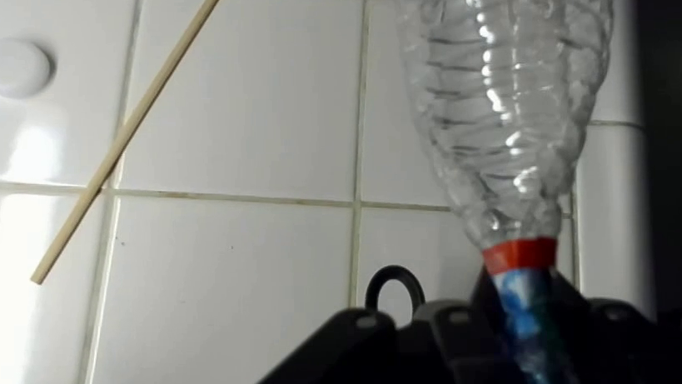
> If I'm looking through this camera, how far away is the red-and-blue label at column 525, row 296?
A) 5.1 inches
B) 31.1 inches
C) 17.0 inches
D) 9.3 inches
A
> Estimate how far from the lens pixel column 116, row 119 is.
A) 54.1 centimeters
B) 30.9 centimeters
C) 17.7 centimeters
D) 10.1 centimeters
B
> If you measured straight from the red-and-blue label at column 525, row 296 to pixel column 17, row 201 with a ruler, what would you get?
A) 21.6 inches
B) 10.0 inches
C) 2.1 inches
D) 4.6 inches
B
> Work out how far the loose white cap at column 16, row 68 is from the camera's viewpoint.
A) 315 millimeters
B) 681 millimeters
A
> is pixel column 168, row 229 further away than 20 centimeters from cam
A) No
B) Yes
B
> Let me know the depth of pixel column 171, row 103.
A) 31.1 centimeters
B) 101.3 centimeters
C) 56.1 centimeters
A
